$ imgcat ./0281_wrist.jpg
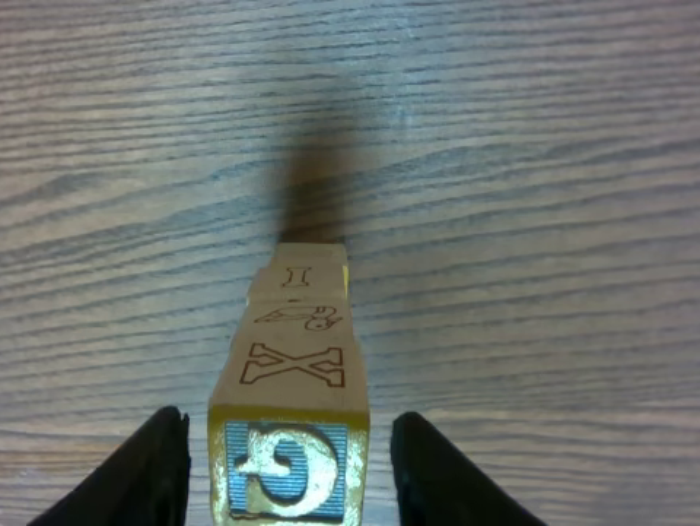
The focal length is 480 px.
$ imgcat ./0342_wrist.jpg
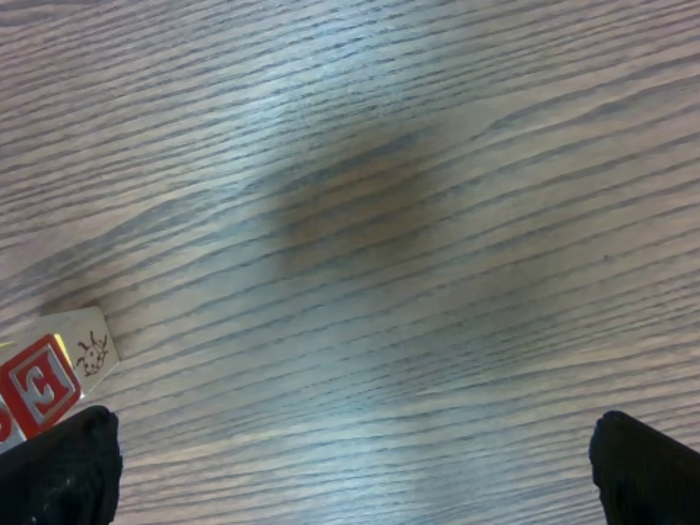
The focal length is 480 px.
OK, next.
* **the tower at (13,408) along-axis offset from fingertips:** 0.050 meters
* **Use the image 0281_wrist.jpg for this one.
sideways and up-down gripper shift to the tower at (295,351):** Left by 0.001 meters; up by 0.009 meters
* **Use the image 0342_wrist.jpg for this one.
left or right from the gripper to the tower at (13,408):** Left
